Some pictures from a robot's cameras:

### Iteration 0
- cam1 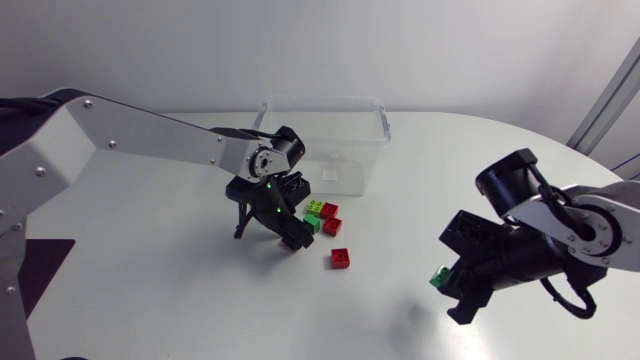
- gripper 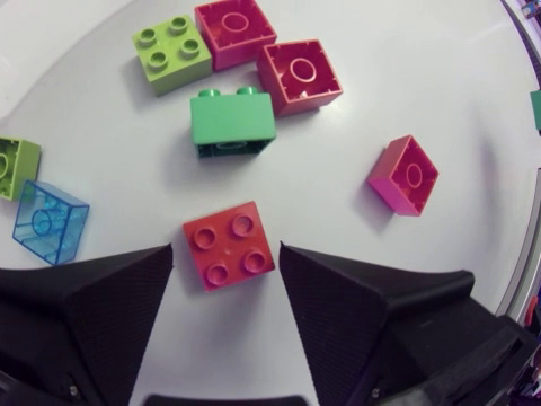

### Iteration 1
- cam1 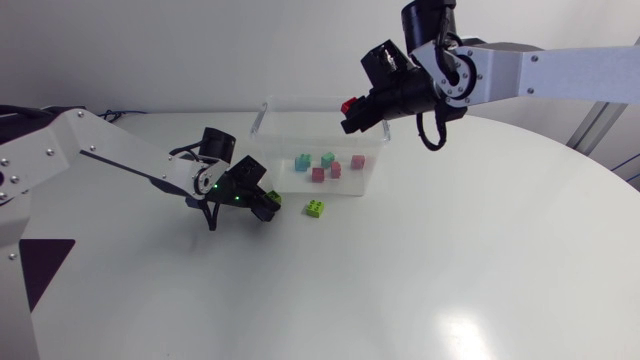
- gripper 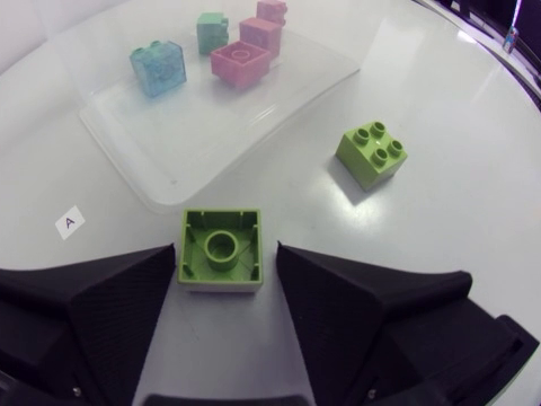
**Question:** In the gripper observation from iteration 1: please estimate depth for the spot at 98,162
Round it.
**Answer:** 13 cm

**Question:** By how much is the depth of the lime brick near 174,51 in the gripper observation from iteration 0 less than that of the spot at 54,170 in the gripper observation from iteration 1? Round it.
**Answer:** 3 cm

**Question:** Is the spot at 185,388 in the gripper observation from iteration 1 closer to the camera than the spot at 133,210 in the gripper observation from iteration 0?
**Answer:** yes

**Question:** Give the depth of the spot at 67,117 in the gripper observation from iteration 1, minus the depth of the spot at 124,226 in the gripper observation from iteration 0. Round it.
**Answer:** 4 cm

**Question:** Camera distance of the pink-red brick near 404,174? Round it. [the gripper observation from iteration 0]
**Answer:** 13 cm

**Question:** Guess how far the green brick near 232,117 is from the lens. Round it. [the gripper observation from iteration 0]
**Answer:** 9 cm

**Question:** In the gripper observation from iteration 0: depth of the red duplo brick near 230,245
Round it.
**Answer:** 10 cm

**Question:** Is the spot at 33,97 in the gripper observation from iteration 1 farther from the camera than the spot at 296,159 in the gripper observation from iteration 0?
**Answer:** yes

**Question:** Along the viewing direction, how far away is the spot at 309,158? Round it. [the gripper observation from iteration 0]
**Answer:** 13 cm

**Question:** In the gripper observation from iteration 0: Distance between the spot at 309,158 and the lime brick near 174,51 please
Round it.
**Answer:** 9 cm

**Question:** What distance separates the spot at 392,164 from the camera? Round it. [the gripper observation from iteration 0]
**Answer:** 12 cm

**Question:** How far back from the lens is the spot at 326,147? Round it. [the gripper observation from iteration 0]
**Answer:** 13 cm

